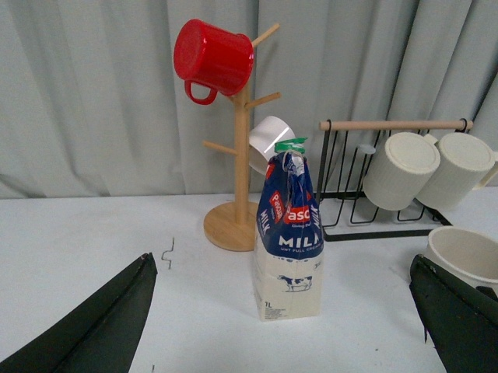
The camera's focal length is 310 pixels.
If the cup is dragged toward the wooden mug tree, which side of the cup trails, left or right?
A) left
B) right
B
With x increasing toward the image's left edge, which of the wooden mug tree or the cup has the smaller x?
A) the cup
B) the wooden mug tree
A
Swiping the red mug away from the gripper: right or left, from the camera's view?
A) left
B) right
A
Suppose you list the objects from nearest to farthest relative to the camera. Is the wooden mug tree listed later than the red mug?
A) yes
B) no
A
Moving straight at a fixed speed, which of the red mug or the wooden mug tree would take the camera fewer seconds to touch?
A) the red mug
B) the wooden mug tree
A
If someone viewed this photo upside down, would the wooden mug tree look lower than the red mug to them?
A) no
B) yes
A
